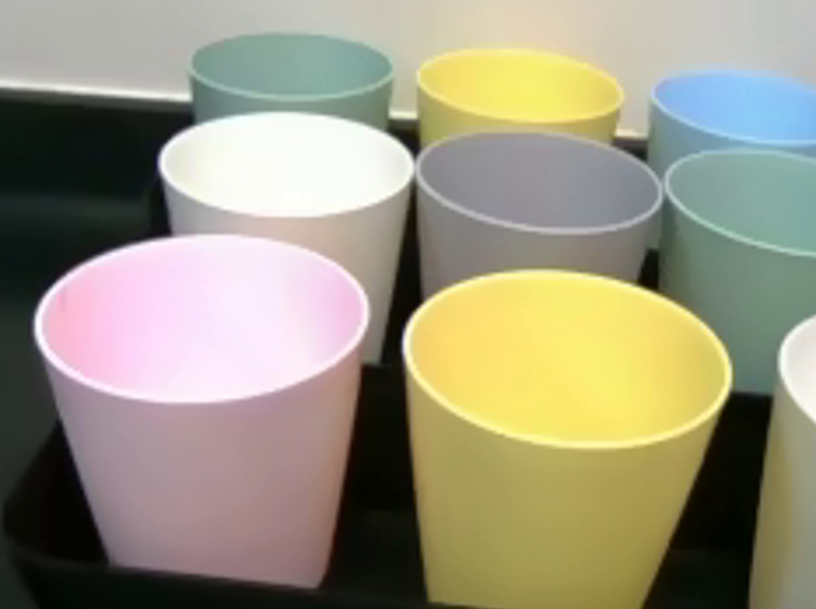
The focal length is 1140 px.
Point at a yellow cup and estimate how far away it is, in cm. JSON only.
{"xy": [569, 369], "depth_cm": 29.8}
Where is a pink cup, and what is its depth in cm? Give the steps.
Location: (204, 323)
Edge pixels: (175, 572), (211, 234)
Span in pixels = √((211 − 175)² + (572 − 234)²) = 340 px
Actual span ≈ 8.6 cm
Distance = focal length × actual span ÷ span in pixels = 1140 × 8.6 ÷ 340 = 28.8 cm
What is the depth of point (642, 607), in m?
0.308
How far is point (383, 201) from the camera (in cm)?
33.6
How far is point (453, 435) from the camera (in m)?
0.247
